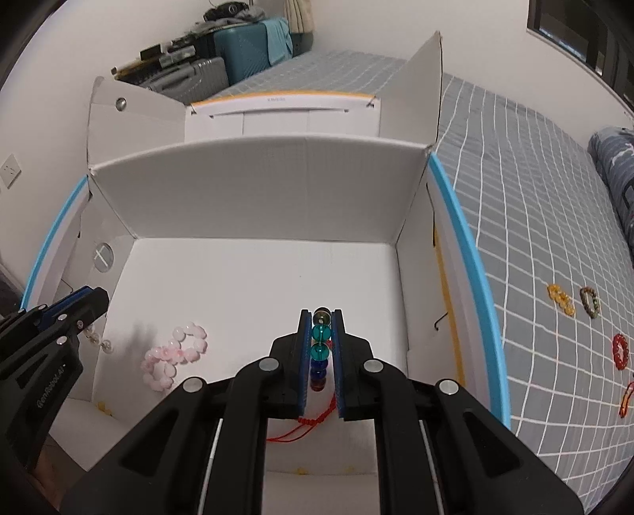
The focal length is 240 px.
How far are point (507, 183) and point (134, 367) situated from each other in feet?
2.097

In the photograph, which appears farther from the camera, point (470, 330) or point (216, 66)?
point (216, 66)

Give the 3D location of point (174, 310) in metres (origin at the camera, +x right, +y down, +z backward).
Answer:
(-0.147, 0.052, -0.205)

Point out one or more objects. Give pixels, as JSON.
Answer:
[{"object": "bed", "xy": [535, 198]}]

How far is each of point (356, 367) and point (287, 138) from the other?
0.150 meters

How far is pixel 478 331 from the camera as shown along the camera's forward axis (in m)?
0.094

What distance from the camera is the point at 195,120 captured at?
1.122 ft

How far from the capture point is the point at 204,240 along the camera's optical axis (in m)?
0.251

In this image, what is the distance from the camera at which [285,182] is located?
0.623 feet

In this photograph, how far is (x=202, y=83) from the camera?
608mm

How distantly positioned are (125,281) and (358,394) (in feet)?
0.948

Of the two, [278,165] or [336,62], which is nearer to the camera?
[278,165]

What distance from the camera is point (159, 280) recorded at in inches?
8.73

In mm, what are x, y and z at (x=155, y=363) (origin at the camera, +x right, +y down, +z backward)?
(-152, 96, -168)

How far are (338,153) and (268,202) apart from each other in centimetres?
7.8

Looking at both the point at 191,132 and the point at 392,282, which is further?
the point at 191,132

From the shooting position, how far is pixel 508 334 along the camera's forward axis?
0.190 meters

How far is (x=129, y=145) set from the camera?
21.2 centimetres
